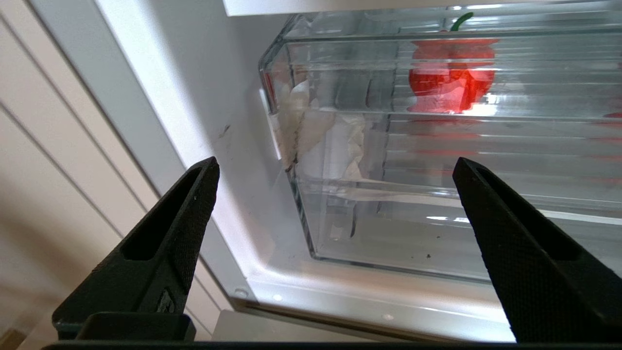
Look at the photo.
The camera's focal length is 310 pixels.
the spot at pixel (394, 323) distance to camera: 9.4 inches.
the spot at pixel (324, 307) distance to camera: 9.7 inches.
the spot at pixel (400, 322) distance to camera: 9.4 inches.
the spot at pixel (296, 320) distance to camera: 9.8 inches.
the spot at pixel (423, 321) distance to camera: 9.5 inches.
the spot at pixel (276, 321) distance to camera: 9.8 inches.
